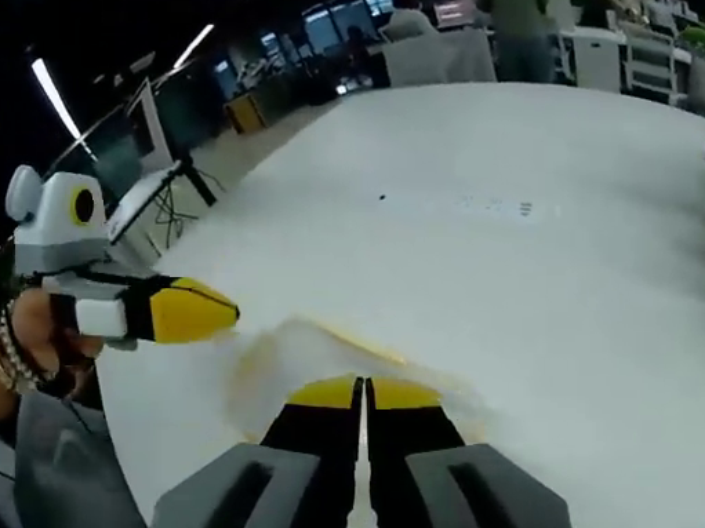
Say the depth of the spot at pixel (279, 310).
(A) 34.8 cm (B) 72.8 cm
A
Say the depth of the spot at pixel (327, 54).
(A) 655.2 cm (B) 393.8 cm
B
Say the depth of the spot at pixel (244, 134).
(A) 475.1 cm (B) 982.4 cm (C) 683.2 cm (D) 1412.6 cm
A
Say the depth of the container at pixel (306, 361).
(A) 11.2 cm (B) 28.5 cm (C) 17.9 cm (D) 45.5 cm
B
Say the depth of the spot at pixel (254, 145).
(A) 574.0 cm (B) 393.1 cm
B
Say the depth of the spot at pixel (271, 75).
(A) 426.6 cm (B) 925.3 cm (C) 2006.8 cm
A
